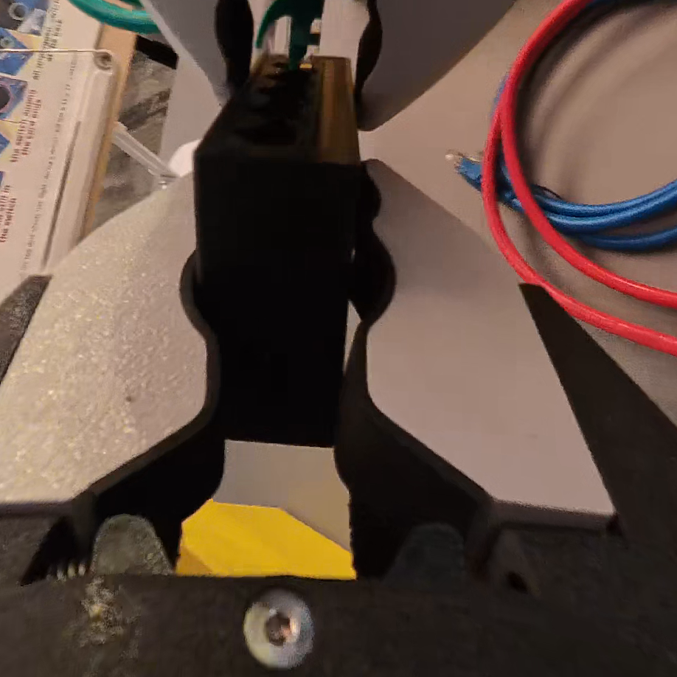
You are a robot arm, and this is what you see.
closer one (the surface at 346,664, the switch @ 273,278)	surface at 346,664
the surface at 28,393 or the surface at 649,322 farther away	surface at 649,322
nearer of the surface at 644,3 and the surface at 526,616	surface at 526,616
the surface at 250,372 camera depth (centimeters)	10.0
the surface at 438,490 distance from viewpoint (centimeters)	7.2
